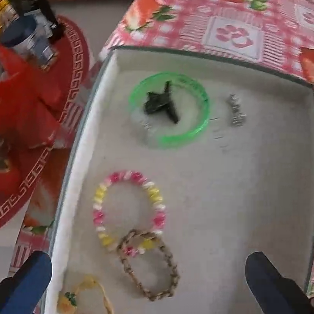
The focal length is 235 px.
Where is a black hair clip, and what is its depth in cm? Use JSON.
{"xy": [161, 105], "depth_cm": 20.4}
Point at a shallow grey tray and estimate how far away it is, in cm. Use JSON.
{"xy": [241, 230], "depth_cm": 18.9}
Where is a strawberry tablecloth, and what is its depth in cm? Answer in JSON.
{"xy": [241, 2], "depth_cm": 25.2}
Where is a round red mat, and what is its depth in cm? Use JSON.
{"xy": [2, 222], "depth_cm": 44.6}
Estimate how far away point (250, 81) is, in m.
0.205
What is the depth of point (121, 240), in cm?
19.3
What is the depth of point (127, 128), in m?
0.218
